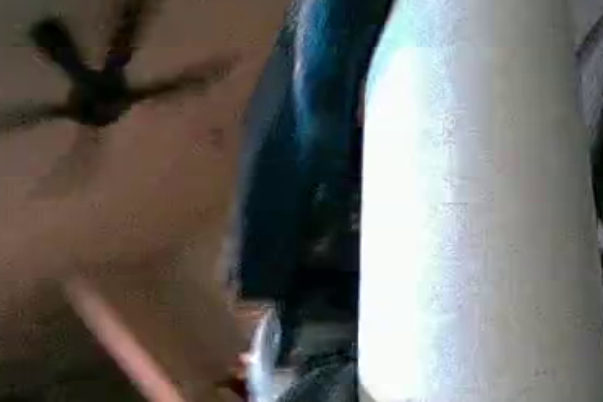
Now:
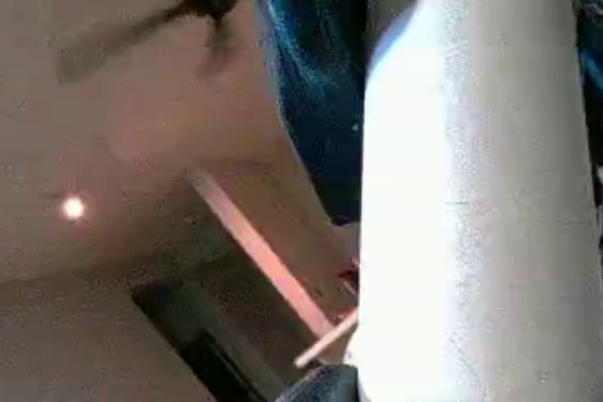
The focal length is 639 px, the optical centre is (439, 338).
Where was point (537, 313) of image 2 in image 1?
moved
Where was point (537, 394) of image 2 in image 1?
moved
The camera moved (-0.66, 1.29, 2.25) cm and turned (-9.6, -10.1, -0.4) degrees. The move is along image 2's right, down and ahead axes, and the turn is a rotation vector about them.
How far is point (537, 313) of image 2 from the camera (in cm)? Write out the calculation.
In image 1: it moved, so can't triangulate
Estimated depth ≈ 8.8 cm
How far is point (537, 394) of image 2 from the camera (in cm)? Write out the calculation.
In image 1: it moved, so can't triangulate
Estimated depth ≈ 8.4 cm
